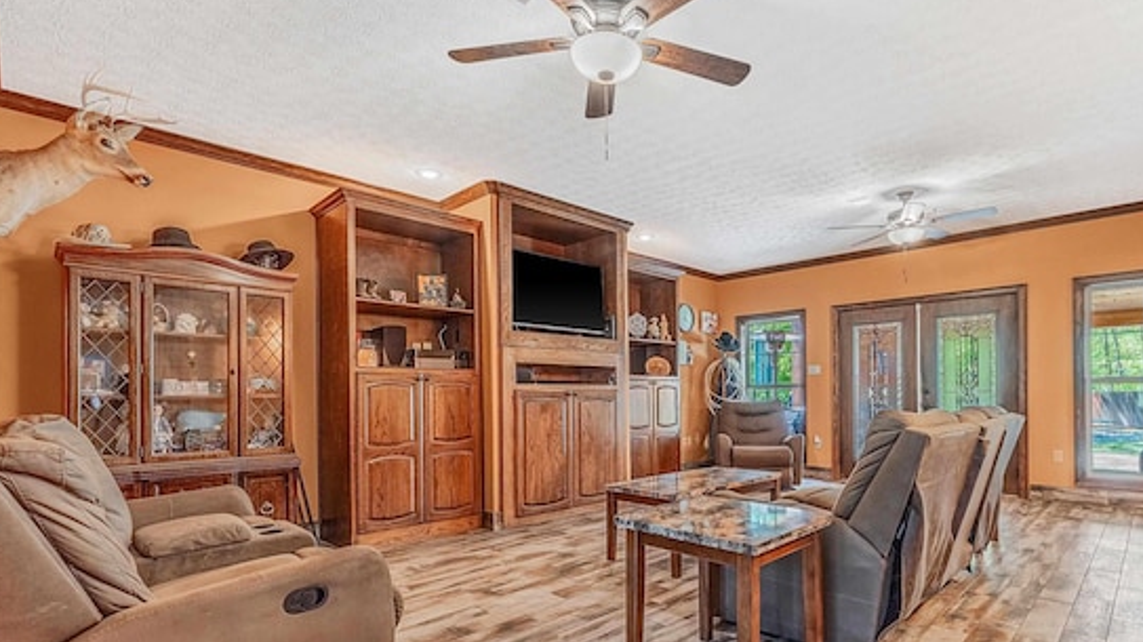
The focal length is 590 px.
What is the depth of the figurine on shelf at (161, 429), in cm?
332.4
